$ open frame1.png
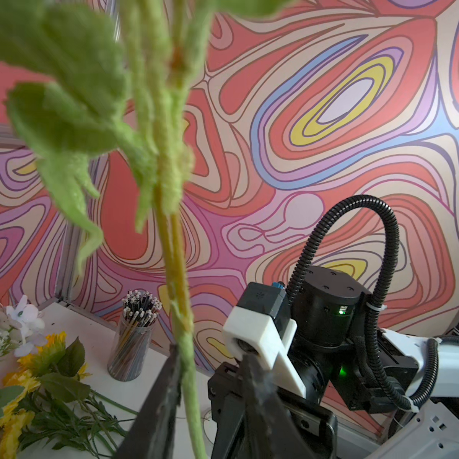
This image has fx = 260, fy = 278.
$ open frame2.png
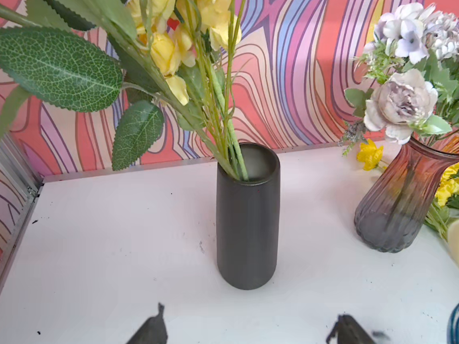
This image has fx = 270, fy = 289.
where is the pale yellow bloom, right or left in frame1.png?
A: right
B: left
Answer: B
